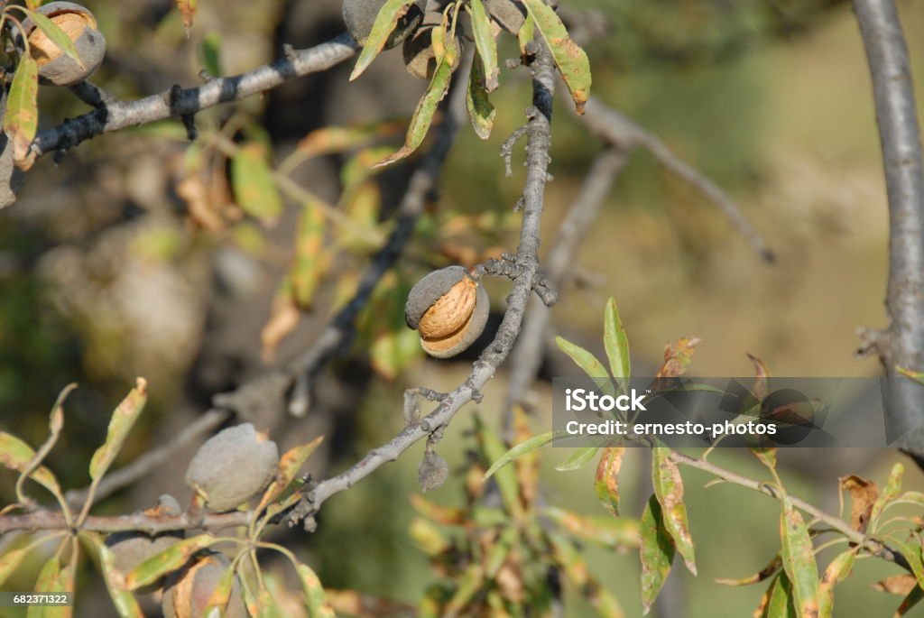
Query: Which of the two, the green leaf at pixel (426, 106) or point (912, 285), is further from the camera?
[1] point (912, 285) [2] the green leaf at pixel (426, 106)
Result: [1] point (912, 285)
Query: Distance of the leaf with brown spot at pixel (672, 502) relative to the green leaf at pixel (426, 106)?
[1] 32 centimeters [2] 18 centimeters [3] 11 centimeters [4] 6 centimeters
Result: [2] 18 centimeters
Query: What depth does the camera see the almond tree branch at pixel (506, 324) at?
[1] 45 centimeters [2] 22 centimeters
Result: [1] 45 centimeters
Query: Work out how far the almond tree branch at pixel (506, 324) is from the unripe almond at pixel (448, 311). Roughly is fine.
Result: 4 centimeters.
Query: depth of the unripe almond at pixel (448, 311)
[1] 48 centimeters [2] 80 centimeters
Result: [1] 48 centimeters
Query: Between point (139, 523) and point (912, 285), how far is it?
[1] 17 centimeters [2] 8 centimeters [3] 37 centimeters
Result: [3] 37 centimeters
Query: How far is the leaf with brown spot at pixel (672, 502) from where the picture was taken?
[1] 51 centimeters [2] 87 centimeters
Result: [1] 51 centimeters
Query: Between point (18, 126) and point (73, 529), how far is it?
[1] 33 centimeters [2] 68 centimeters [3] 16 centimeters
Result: [3] 16 centimeters
